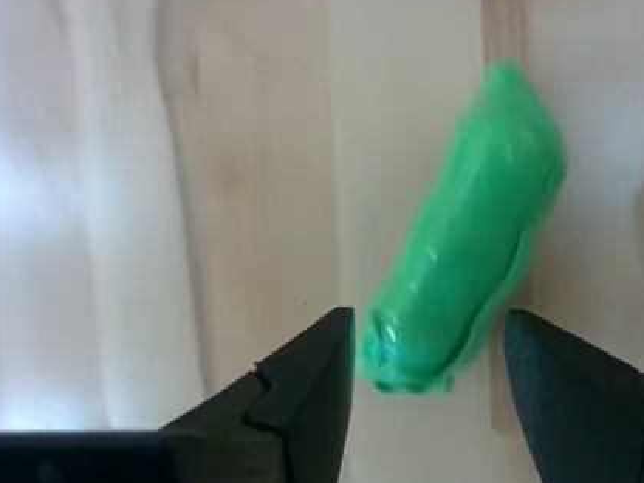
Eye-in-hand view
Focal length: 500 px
What size is the green pea pod @ column 462, row 265 along its longest edge, in inches?
=> 3.0 in.
What's the green pea pod @ column 462, row 265's width, in inches?
=> 1.1 in.
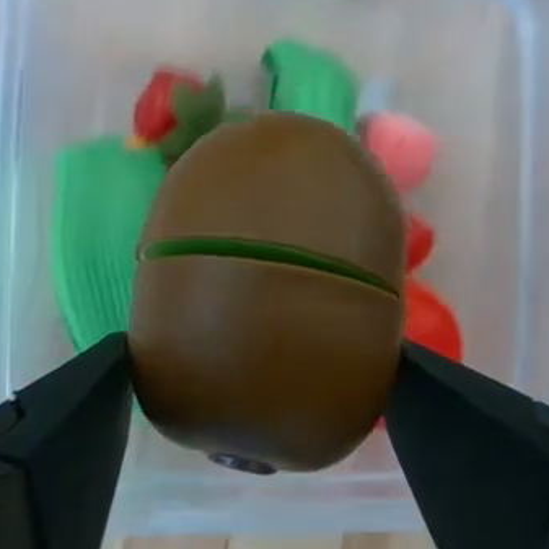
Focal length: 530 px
What's the brown egg-shaped kiwi @ column 266, row 307's width, in inches?
=> 1.8 in.
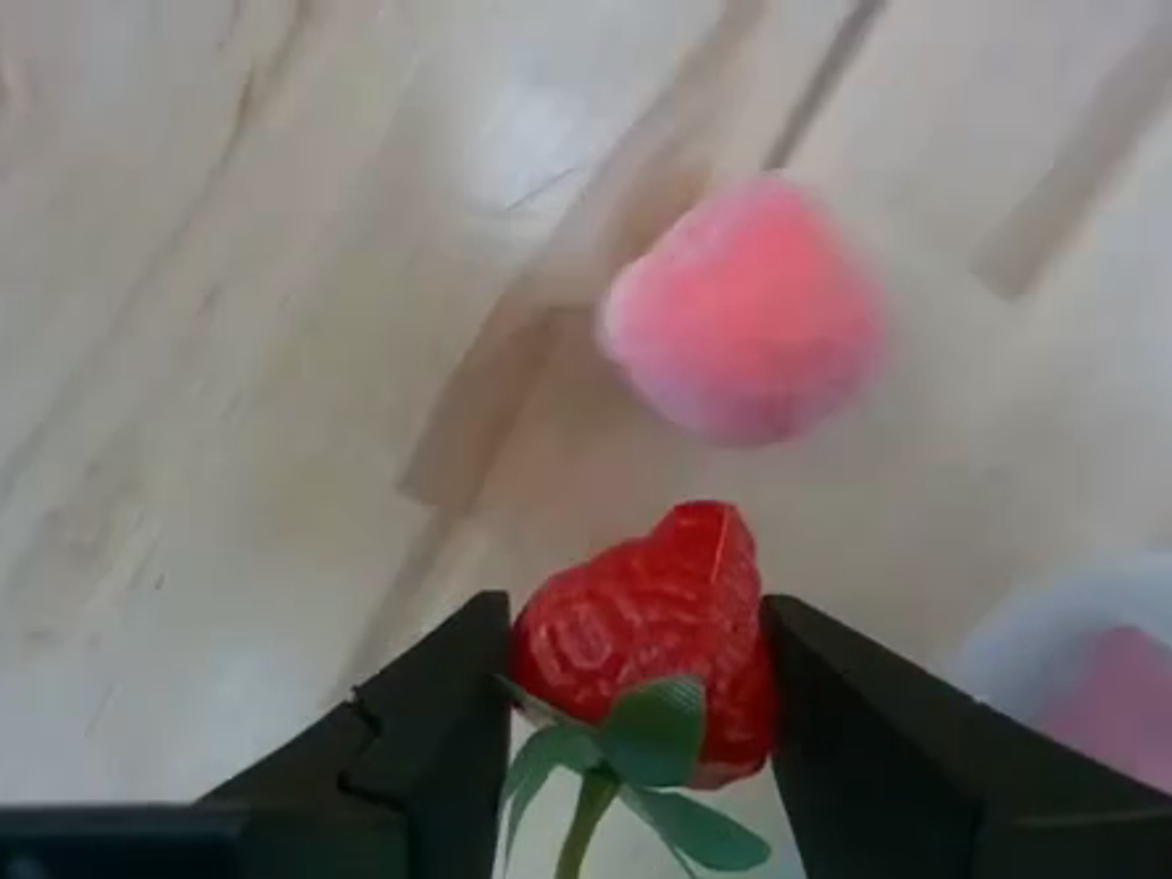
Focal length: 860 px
What's the green leaf @ column 649, row 735's width, in inches?
=> 0.4 in.
